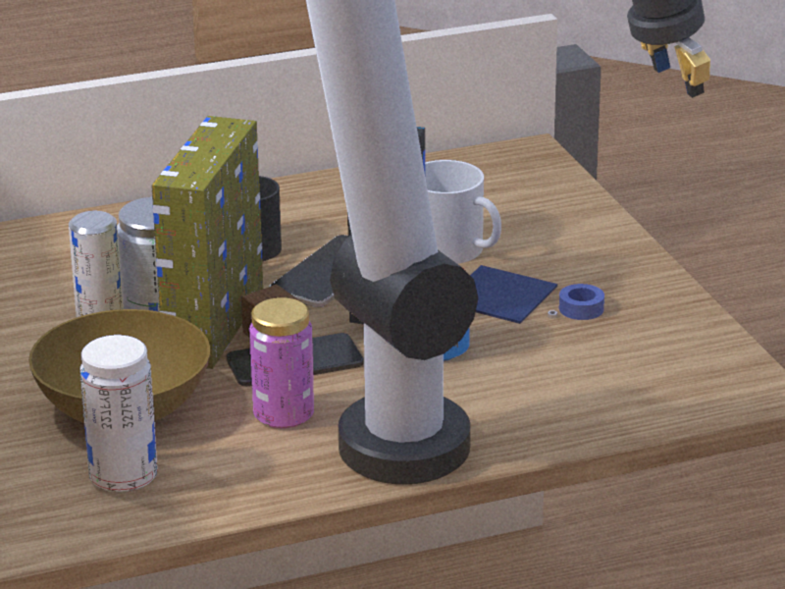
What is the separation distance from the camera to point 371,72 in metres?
2.118

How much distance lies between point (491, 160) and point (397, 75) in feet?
2.835

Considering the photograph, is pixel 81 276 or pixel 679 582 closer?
pixel 81 276

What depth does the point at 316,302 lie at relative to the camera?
2.651m

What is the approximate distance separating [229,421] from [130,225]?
27.8 cm

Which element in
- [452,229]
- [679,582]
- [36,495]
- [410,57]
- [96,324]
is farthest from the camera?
[679,582]

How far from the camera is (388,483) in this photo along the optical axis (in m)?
2.335

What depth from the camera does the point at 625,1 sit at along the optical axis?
4.817 m

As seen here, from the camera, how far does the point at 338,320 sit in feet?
8.624

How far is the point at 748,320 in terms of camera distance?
3908mm

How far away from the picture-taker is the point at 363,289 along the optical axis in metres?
2.265

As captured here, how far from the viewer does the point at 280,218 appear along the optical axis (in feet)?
9.047

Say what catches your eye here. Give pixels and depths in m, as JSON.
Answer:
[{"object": "mug", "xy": [459, 209], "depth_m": 2.712}, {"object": "tile", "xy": [508, 294], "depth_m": 2.672}]

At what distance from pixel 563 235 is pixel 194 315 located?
52.7 centimetres

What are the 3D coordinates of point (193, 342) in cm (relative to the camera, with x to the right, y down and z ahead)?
(-21.3, 5.1, 248.5)

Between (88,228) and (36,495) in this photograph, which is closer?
(36,495)

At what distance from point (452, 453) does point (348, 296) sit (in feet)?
0.636

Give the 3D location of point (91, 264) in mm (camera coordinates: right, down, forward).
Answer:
(-332, -33, 2555)
